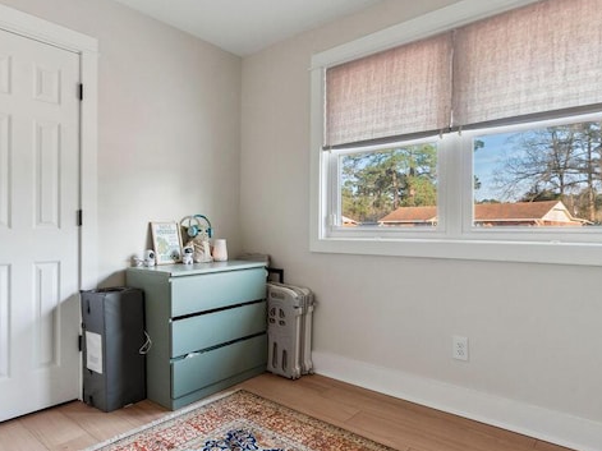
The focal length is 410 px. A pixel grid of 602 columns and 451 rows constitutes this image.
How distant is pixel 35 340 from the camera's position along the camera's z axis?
84.2 inches

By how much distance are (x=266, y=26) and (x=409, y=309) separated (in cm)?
216

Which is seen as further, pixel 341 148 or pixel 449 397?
pixel 341 148

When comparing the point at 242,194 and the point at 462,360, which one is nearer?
the point at 462,360

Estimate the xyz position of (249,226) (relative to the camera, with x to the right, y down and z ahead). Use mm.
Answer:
(-427, 10, 3340)

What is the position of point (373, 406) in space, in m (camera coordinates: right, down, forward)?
(0.41, 1.04, 2.41)

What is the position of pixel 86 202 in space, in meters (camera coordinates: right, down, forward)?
(-1.29, -0.14, 2.35)

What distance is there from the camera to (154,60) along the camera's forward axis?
8.97 feet

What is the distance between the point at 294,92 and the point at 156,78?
39.3 inches

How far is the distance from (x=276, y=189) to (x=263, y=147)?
374 mm

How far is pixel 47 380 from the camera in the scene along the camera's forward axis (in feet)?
7.17

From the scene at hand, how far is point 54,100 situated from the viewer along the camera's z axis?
86.5 inches

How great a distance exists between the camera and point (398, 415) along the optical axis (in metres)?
2.31

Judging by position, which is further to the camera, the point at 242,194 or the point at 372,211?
the point at 242,194

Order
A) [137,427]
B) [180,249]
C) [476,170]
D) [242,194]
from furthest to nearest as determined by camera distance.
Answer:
[242,194] > [180,249] > [476,170] > [137,427]

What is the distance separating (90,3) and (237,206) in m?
1.74

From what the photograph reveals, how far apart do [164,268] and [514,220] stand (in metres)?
2.00

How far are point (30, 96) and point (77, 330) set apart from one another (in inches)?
53.2

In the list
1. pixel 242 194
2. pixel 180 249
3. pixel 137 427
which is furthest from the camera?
pixel 242 194

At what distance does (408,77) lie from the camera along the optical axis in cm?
257

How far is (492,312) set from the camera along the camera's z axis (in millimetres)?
2277

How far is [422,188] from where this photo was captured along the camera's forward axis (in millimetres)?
2583

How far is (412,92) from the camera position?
256cm
